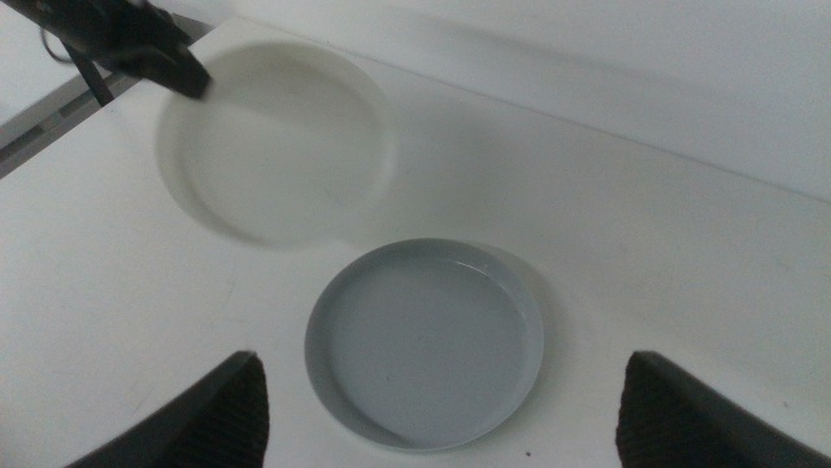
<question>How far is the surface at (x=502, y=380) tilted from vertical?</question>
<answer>89 deg</answer>
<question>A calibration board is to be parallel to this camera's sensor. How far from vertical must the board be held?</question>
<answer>50 deg</answer>
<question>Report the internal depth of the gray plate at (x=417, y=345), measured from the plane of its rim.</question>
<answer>1.3 cm</answer>
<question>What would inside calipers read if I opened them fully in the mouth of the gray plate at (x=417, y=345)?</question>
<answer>17.7 cm</answer>
